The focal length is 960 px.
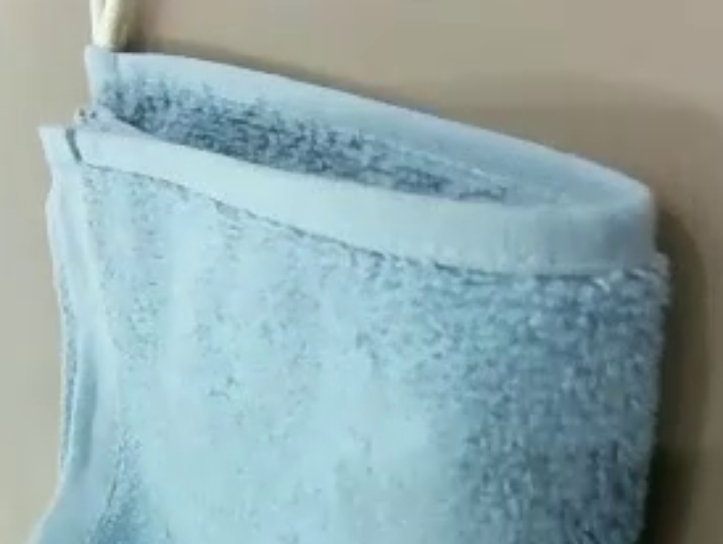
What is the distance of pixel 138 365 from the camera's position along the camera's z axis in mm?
213

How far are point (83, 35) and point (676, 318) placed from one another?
19.1cm

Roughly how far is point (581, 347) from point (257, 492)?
80mm

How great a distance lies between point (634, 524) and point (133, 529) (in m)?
0.15

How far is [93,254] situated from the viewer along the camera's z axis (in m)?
0.22

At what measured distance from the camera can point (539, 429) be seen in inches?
4.58

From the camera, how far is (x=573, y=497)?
11.7cm

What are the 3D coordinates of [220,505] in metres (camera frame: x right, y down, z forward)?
(-0.028, 0.046, 0.184)

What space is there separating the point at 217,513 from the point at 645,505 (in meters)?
0.09

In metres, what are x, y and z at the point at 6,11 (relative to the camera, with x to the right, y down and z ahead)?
(-0.118, -0.092, 0.302)

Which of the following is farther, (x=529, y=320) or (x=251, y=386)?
(x=251, y=386)

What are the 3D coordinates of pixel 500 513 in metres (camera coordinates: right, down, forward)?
(0.018, 0.031, 0.122)

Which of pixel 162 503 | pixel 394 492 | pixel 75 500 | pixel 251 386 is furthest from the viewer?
pixel 75 500

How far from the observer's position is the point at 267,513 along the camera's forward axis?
165mm

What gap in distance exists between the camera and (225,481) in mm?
182

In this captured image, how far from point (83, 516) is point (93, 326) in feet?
0.17

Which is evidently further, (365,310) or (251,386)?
(251,386)

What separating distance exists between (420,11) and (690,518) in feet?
0.28

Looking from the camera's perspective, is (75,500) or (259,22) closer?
(259,22)

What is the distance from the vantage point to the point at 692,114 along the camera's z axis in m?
0.11

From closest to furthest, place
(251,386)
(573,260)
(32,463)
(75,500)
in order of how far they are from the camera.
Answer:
(573,260), (251,386), (75,500), (32,463)

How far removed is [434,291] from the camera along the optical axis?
0.399 feet

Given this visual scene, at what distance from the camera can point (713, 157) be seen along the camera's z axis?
0.360 feet
